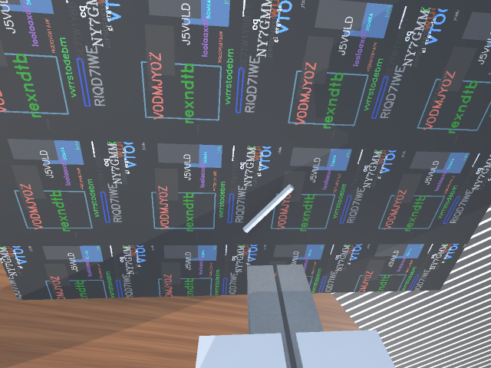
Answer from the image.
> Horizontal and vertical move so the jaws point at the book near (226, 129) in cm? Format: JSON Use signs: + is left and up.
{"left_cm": 1.4, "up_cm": 3.6}
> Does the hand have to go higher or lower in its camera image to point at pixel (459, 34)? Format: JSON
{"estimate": "up"}
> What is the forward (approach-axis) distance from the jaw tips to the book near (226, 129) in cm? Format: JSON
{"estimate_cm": 5.7}
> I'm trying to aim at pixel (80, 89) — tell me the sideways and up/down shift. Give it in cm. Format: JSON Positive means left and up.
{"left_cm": 6.8, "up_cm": 5.3}
